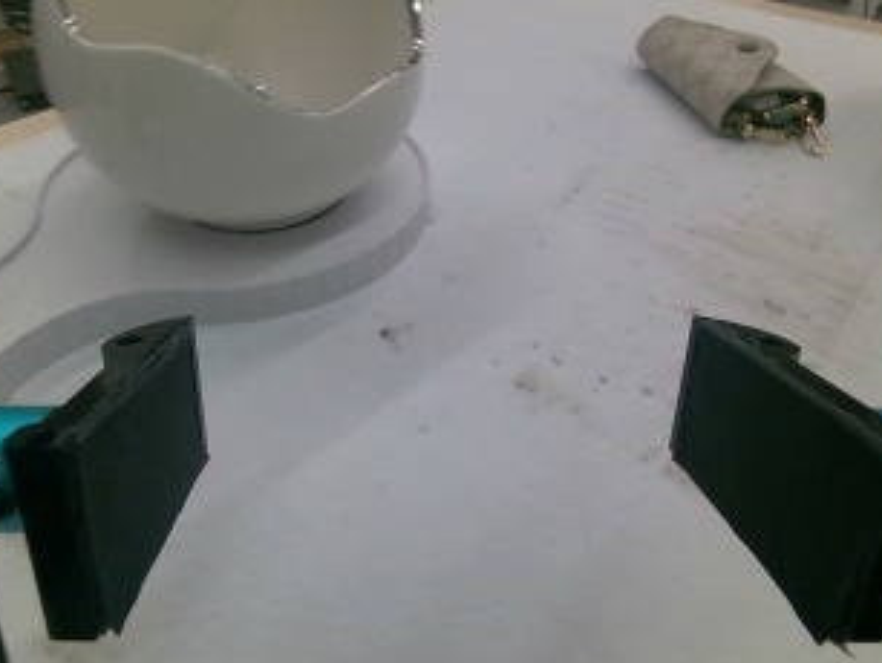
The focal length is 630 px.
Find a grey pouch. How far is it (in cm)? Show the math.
Position in the image: (713, 61)
Opposite edges: (645, 62), (824, 106)
Size in the image = √((824 - 645)² + (106 - 62)²) = 184 px
True size ≈ 10.2 cm
Depth = focal length · true size / size in the image = 630 · 10.2 / 184 = 34.9 cm
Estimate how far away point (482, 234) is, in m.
0.266
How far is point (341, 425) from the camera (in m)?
0.189
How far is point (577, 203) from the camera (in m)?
0.286
